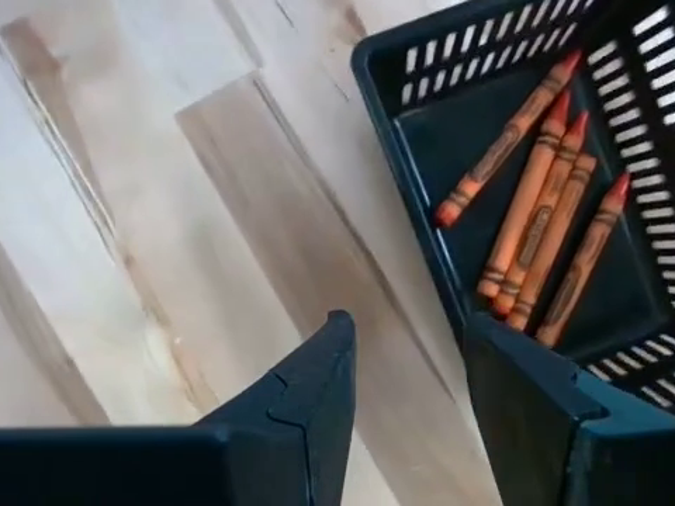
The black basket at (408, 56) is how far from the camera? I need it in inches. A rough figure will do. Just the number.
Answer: 6
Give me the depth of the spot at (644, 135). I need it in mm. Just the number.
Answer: 169
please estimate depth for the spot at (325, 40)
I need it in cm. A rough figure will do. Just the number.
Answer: 19
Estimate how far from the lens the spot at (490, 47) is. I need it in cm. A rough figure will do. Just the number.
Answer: 16
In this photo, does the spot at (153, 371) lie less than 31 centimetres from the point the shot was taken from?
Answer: Yep
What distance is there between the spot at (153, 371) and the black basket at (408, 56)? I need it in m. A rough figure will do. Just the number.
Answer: 0.16
